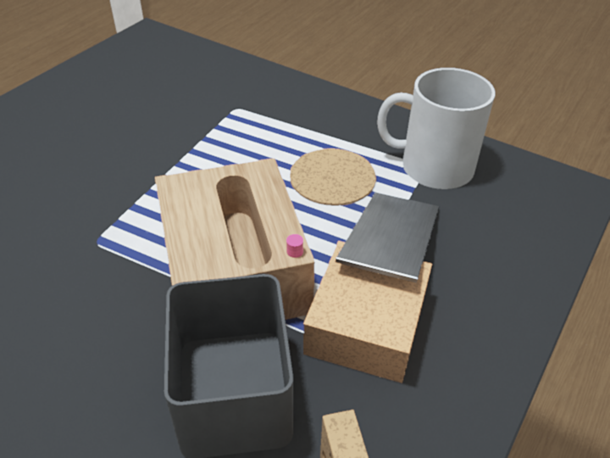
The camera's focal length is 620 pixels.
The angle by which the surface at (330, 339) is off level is 90°.
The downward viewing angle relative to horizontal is 44°.
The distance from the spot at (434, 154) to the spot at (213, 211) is 0.27m.
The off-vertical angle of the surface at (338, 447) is 90°.
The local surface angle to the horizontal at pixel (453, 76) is 90°.
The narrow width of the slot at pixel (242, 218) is 0.03m.
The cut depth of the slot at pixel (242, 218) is 0.05m.
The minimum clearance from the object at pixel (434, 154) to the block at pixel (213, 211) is 0.15m.
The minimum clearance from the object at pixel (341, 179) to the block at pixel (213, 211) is 0.04m.
